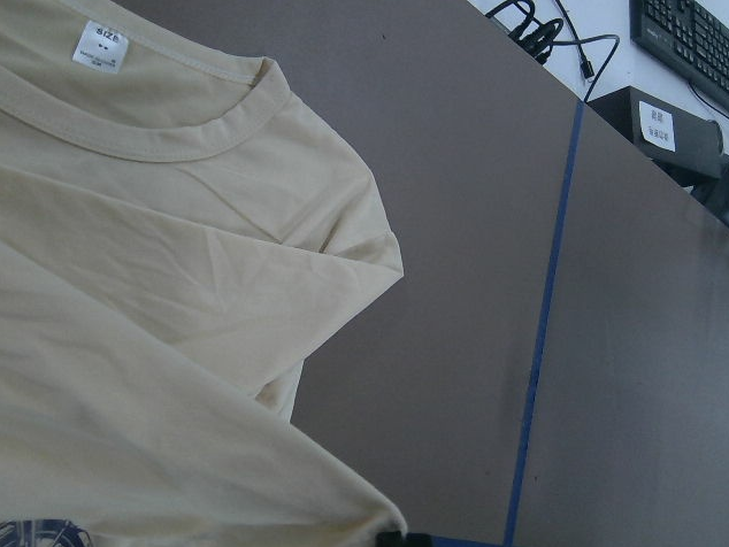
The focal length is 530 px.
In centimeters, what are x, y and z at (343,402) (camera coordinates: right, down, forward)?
(-1.3, 8.0, 32.9)

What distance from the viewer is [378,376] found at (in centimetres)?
34.6

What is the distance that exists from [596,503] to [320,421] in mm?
291

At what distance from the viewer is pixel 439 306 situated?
382 millimetres

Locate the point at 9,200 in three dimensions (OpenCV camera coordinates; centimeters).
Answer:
(-15.8, -3.3, 23.8)

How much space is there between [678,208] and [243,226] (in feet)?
1.704

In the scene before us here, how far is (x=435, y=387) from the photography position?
0.372 m

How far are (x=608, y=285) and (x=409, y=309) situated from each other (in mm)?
244

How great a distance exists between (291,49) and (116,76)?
108 mm

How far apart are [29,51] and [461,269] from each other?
29.1 centimetres

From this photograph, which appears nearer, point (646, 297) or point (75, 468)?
point (75, 468)

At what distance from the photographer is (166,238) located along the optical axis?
0.274 meters

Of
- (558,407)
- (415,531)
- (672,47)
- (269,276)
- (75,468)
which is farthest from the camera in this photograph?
(672,47)

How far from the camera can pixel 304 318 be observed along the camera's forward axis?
0.297m

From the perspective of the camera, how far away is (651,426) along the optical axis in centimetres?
52.4

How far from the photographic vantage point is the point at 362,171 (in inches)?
13.66

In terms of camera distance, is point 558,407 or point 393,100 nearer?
point 393,100

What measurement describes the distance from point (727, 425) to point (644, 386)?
18.8 centimetres

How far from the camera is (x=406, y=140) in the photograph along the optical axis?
0.380 m

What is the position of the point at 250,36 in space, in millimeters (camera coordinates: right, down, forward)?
(-68, -141, 318)

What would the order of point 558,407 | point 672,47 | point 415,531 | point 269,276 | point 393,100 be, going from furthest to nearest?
point 672,47 > point 558,407 > point 393,100 > point 415,531 > point 269,276

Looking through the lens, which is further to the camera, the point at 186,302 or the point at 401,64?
the point at 401,64

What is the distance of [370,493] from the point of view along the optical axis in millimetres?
207
